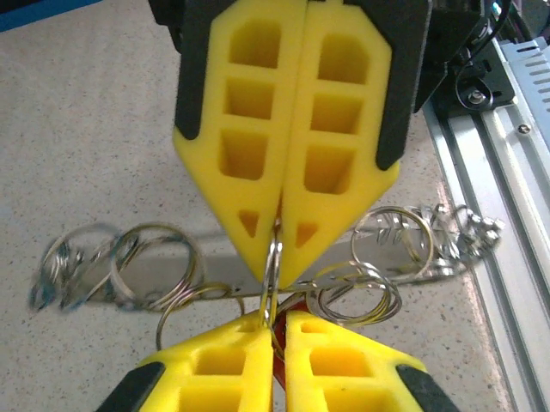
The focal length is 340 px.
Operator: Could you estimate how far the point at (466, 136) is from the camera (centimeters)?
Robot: The camera is 31.7 cm from the point at (466, 136).
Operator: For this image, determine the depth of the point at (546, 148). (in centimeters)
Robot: About 29.4 cm from the camera.
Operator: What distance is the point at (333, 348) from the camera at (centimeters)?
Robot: I'd estimate 7.1 cm.
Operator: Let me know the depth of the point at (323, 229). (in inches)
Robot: The point at (323, 229) sits about 2.9 in away.
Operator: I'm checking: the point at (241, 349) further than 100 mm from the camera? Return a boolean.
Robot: false
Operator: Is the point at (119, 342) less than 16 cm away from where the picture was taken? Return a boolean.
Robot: false
